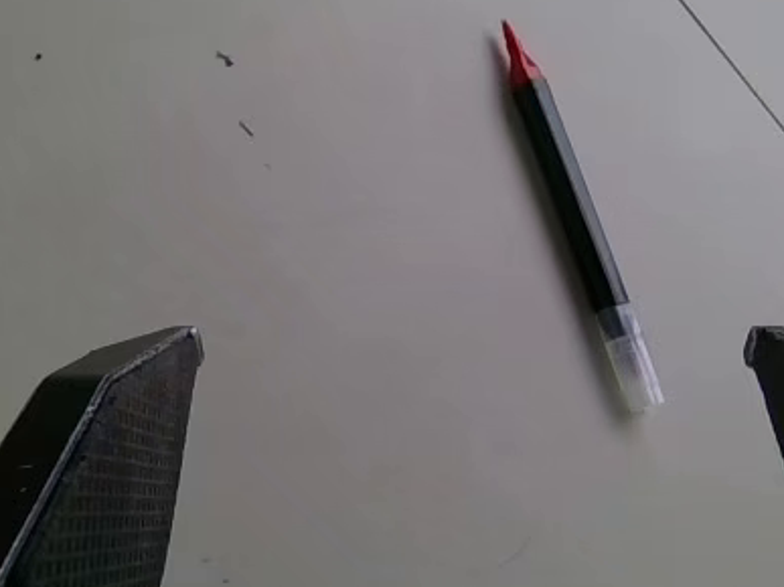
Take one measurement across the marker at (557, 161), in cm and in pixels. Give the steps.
True size ≈ 13.7 cm
Opposite edges: (507, 23), (648, 407)
Apparent size = √((648 − 507)² + (407 − 23)²) = 409 px
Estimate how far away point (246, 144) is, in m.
0.233
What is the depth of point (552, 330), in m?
0.244
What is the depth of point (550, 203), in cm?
26.4
